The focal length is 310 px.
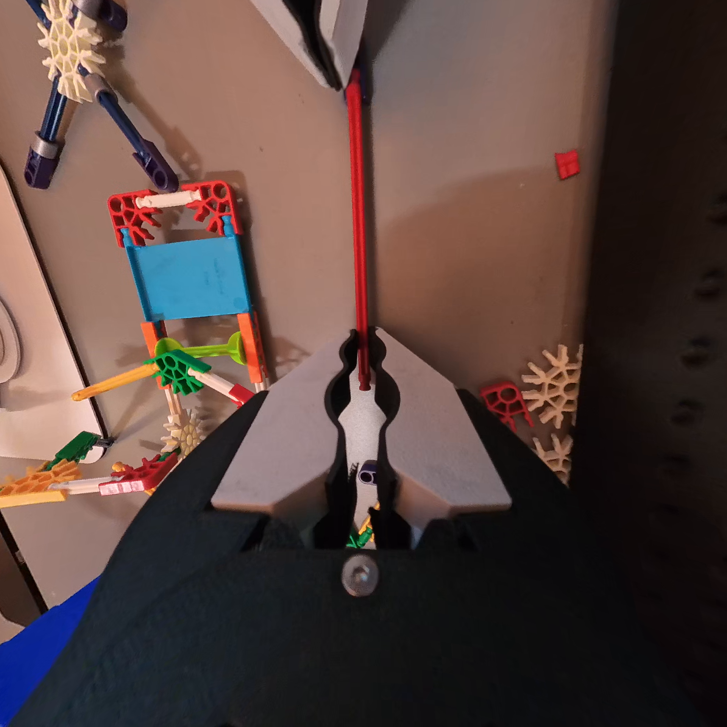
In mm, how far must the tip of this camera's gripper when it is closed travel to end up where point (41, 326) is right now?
234

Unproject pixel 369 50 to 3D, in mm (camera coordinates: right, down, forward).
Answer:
(2, -124, 121)

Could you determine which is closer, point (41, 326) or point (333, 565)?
point (333, 565)

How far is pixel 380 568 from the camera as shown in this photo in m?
0.05

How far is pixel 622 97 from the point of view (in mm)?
98

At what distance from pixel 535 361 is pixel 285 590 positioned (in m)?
0.13

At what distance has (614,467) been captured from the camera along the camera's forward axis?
0.12 meters

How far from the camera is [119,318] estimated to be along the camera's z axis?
0.643ft

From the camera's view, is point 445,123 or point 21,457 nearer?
point 445,123

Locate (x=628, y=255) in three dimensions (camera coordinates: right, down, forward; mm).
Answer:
(91, -37, 105)

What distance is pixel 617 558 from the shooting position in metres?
0.13

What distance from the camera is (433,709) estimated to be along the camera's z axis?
0.04 meters

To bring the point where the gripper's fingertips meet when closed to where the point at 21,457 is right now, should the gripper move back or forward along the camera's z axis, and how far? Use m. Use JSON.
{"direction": "forward", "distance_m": 0.115}

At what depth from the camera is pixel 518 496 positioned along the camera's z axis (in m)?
0.07

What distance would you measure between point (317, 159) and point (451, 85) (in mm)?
60

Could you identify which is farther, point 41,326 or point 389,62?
point 41,326

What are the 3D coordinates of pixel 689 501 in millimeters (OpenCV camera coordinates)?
(123, 52, 115)

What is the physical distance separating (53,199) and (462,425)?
0.860ft

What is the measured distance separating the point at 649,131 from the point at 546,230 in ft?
0.12

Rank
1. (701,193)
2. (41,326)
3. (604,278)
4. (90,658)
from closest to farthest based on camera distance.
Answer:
(90,658)
(701,193)
(604,278)
(41,326)

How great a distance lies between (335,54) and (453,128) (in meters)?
0.05

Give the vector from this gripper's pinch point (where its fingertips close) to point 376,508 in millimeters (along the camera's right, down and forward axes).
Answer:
(8, 100, 27)

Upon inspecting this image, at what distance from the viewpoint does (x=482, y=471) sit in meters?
0.07

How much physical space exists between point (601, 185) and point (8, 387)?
1.310ft

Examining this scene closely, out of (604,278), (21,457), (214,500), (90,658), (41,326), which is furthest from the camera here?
(21,457)

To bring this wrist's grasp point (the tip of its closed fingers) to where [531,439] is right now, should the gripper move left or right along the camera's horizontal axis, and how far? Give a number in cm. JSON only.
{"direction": "right", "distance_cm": 8.1}

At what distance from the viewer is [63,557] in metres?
0.30
